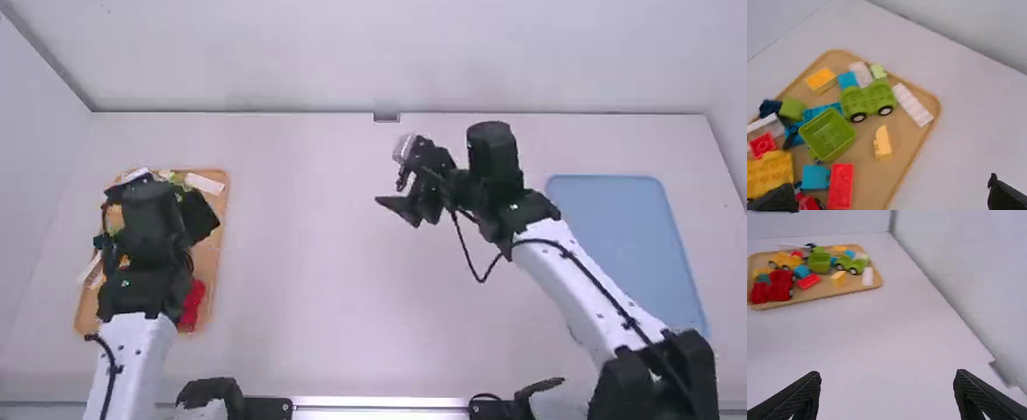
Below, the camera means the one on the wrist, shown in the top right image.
Query: How far forward of the tool tip is the yellow wheeled block at <758, 175>, along the tool axis?
(A) 6.5 in
(B) 4.5 in
Result: (A)
Query: What's the approach-axis offset to the blue block at <816, 176> from the fingertips?
(A) 3.4 in
(B) 1.8 in
(C) 6.4 in
(D) 0.9 in
Result: (C)
Query: How far must I translate sideways so my jaws align with the yellow wheeled block at <758, 175>?
(A) 7.5 in right
(B) 7.5 in left
Result: (B)
Query: How far does the hand need to go straight ahead to be even with the flat red block at <841, 186>?
(A) 6.5 in
(B) 3.3 in
Result: (A)
Query: Would the hand remain short of the white block at <911, 103> following a 30 in forward move along its axis?
(A) No
(B) Yes
Result: (A)
Query: Determine the axial distance between the fingertips and the small red block at <762, 145>.
(A) 8.1 in
(B) 14.4 in
(C) 4.6 in
Result: (A)
Query: To grab the small red block at <762, 145>, do I steer left or right?
(A) left
(B) right
Result: (A)
Query: left or right for the blue block at <816, 176>
(A) right
(B) left
Result: (B)
